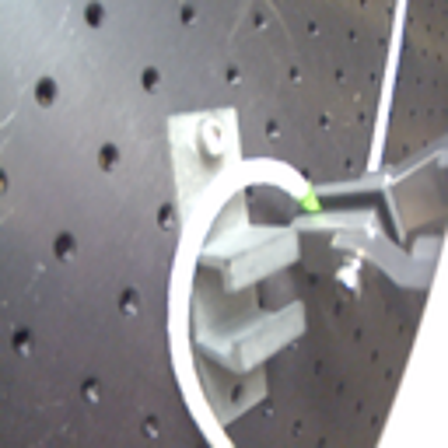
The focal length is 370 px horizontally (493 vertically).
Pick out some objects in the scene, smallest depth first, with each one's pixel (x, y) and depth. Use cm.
1. gray metal bracket: [236, 341]; 11.0 cm
2. metal screw: [211, 134]; 12.3 cm

